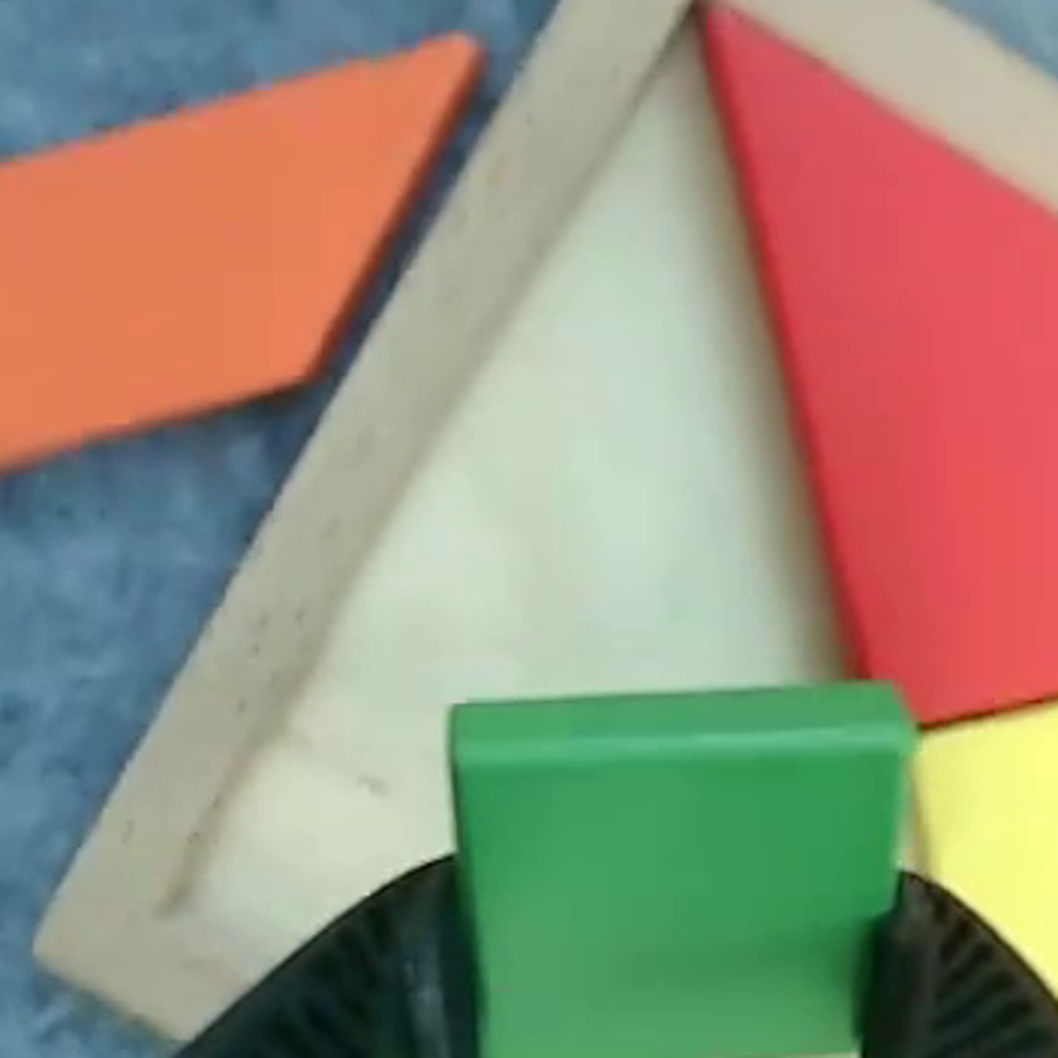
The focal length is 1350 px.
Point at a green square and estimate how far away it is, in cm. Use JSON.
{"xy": [674, 858], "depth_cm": 10.8}
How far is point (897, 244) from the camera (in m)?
0.124
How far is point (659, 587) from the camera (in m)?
0.133
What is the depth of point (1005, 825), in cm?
13.3
